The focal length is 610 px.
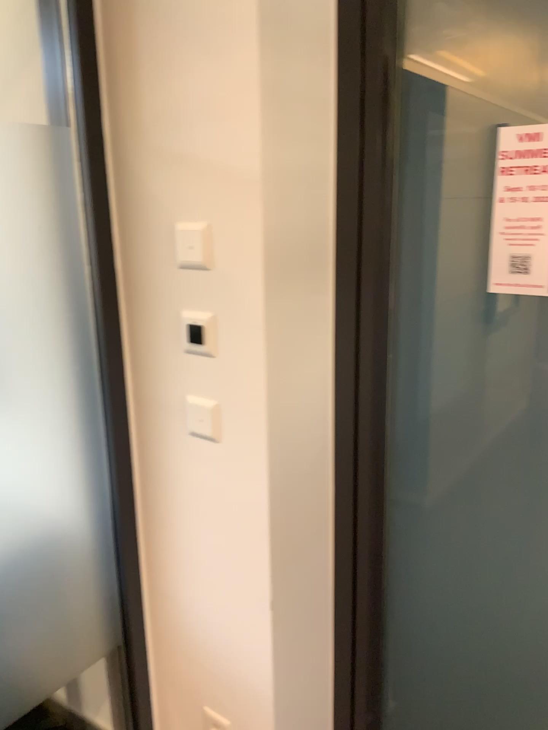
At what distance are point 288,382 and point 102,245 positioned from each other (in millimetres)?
504

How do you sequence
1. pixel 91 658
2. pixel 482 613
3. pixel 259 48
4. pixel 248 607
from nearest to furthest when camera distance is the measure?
pixel 259 48, pixel 248 607, pixel 91 658, pixel 482 613

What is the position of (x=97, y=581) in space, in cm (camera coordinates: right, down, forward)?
(-42, 54, 147)

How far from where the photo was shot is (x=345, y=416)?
4.48 ft

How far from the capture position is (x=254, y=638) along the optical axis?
4.48 feet

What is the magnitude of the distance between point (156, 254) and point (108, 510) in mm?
626

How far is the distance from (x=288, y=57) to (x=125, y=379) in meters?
0.77

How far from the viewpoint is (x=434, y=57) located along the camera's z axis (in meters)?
2.66

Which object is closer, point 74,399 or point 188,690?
point 74,399

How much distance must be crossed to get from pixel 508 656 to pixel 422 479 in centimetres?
117

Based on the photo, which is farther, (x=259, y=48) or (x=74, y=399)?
(x=74, y=399)

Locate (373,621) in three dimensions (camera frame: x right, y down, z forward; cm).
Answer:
(25, 65, 149)

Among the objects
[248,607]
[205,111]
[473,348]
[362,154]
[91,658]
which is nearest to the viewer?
[205,111]

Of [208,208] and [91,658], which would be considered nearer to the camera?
[208,208]

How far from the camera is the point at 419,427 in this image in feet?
10.5

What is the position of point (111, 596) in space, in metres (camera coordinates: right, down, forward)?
(-0.40, 0.60, 1.53)

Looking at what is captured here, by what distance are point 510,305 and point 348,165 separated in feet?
9.53

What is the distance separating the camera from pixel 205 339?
1231 millimetres

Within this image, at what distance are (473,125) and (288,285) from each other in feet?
7.46

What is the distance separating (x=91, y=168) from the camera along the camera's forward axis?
129 centimetres

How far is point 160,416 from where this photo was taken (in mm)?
1408

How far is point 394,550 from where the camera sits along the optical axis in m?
2.88

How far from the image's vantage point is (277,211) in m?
1.16
